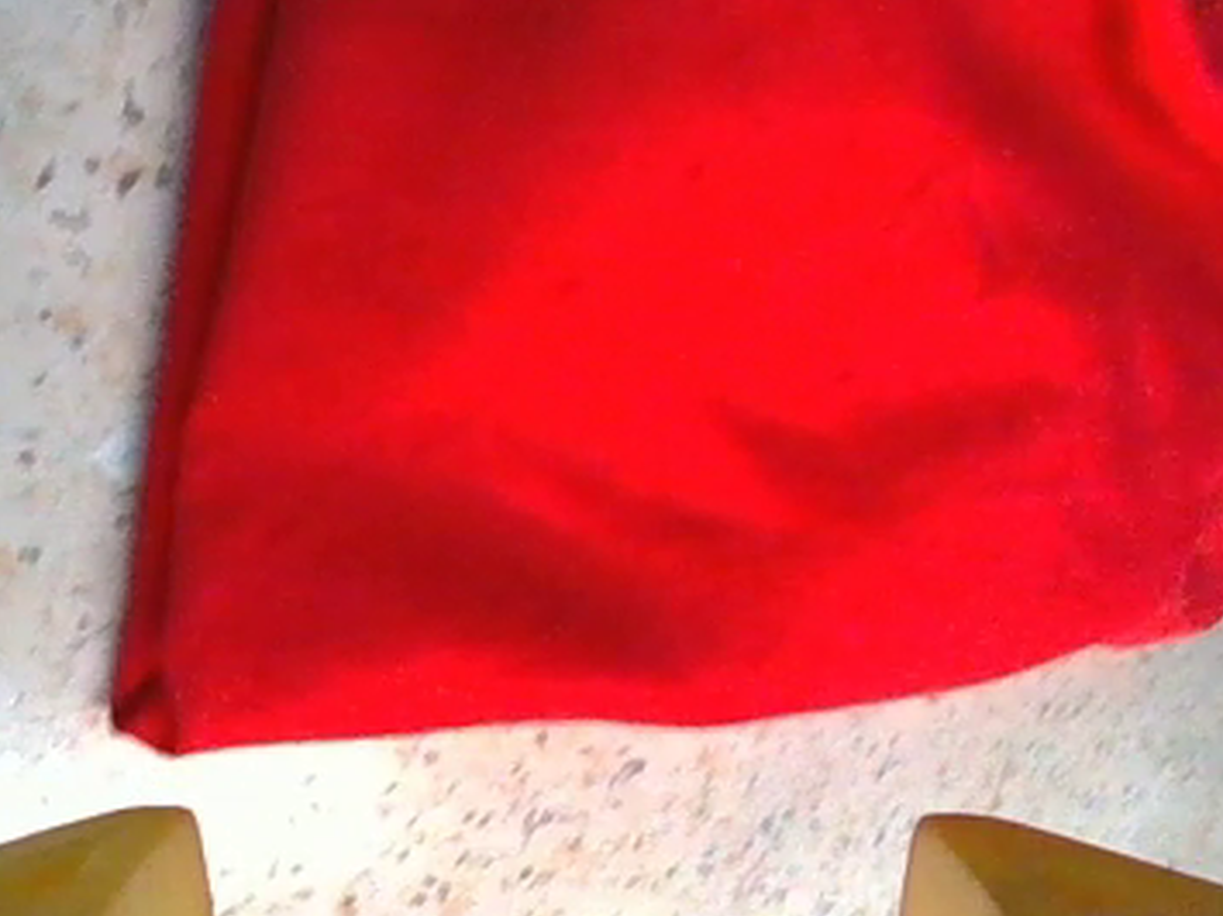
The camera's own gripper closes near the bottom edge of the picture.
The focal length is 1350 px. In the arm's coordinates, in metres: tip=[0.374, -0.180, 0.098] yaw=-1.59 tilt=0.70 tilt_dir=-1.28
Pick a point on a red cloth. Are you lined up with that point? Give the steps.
Red cloth: pixel (804, 111)
Spot straight below the gripper: (106, 529)
Gap right in the image ≈ 0.088 m
Gap up in the image ≈ 0.046 m
Image right, in the arm's axes = (cos(yaw), sin(yaw)) = (cos(-1.59), sin(-1.59)) = (-0.019, -1.000)
Image up, in the arm's axes = (-sin(yaw), cos(yaw)) = (1.000, -0.019)
Move = gap right × image right + gap up × image up = 0.088 × (-0.019, -1.000) + 0.046 × (1.000, -0.019) = (0.044, -0.089) m
Target = tip + move = (0.374, -0.180) + (0.044, -0.089) = (0.418, -0.269) m
Distance to move = √(0.044² + (-0.089)²) = 0.099 m
Lined up (within 0.02 m)? 0.099 ≥ 0.02, so no
